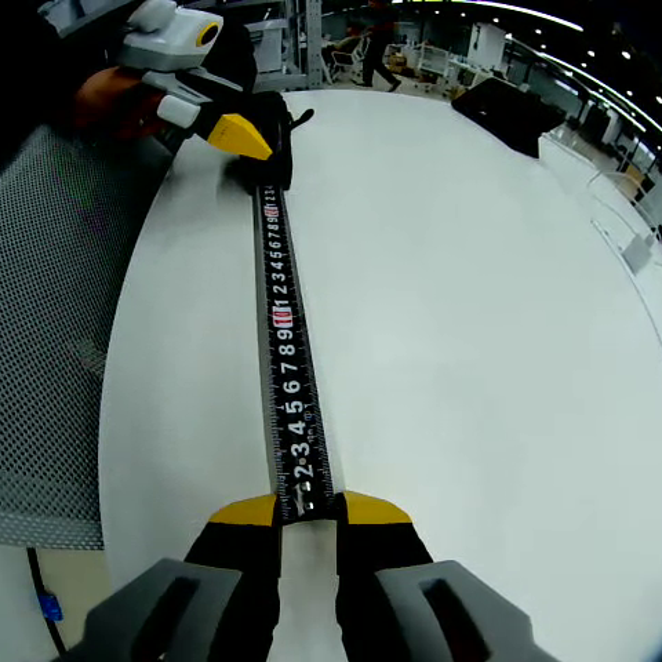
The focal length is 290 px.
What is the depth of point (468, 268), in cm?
17.9
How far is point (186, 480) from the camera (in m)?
0.13
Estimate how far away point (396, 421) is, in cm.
13.9
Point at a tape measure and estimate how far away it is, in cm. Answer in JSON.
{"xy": [294, 419], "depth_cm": 12.5}
